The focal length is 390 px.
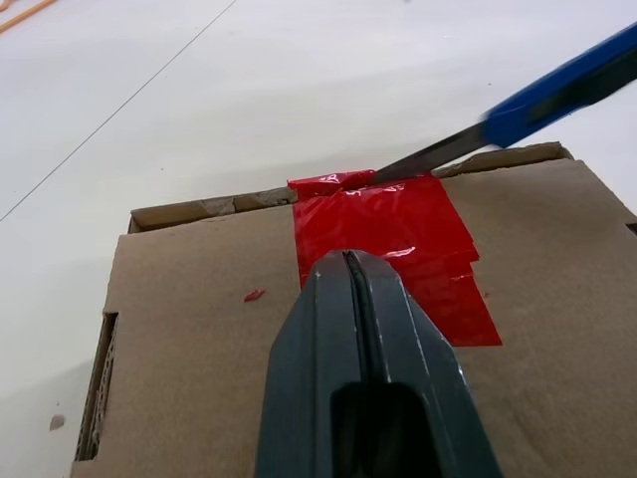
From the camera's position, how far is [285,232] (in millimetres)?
116

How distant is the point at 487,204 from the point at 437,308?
4.2cm

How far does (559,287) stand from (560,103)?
5.0 cm

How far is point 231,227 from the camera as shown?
4.66 inches

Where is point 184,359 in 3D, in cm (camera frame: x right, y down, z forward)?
(-3.2, 2.9, 9.3)

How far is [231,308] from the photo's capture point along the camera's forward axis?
0.331ft

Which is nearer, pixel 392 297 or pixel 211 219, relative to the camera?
pixel 392 297

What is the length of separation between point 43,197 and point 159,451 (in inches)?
8.07

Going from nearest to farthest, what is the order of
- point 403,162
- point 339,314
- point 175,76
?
point 339,314, point 403,162, point 175,76

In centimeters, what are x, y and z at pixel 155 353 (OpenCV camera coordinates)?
(-3.9, 2.7, 9.4)

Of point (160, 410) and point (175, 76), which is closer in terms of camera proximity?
point (160, 410)

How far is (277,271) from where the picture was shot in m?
0.107

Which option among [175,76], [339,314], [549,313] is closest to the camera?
[339,314]

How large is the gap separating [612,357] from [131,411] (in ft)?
0.350

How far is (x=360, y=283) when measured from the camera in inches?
3.00

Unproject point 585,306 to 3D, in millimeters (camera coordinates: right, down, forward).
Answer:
(66, 16, 96)

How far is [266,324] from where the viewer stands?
9.7 cm

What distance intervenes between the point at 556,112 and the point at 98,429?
0.138 meters

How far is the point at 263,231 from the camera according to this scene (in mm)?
117

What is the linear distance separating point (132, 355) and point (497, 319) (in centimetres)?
8.9

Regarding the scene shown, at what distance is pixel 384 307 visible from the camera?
0.224 feet

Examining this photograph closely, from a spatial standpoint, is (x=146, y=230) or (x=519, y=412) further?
(x=146, y=230)

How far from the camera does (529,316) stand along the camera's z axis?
9.6 cm
